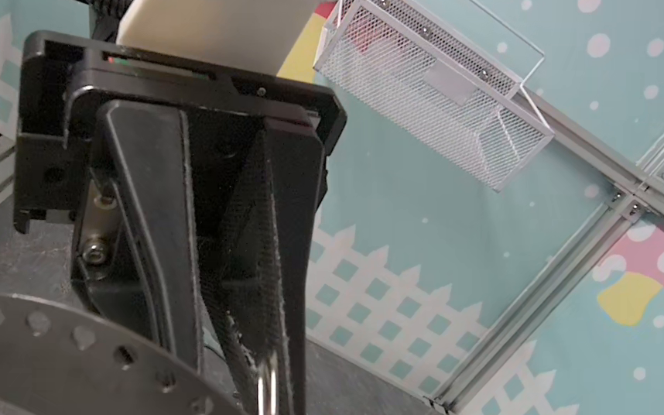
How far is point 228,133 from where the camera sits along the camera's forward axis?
0.150 meters

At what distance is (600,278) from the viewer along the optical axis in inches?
31.07

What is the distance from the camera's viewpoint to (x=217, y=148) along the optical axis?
15.1 centimetres

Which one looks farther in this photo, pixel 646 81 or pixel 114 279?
pixel 646 81

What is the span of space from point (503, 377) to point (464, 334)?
3.13 inches

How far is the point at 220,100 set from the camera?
5.78 inches

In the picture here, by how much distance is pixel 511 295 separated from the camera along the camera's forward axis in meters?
0.854

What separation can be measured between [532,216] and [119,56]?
75.0 centimetres

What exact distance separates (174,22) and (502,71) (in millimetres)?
602

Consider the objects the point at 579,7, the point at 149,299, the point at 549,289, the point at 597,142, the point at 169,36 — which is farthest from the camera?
the point at 549,289

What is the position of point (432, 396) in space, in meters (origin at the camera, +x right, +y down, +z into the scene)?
(0.162, 0.296, 0.911)

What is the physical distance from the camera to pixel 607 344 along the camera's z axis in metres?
0.733

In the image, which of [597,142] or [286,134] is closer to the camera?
[286,134]

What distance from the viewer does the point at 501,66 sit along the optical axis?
0.672 m

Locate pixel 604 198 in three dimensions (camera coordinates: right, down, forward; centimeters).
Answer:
(38.2, -1.4, 80.0)

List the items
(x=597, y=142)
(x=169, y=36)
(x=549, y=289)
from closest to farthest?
(x=169, y=36) → (x=597, y=142) → (x=549, y=289)

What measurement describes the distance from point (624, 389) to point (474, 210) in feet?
0.890

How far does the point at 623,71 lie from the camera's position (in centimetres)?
73.3

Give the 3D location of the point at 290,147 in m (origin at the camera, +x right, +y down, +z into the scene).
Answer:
(-0.013, -0.017, 0.153)

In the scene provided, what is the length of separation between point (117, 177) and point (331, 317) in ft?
2.413

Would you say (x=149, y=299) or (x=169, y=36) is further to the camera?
(x=169, y=36)

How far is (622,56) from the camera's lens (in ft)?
2.380

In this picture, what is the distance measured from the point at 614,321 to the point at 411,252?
271 mm
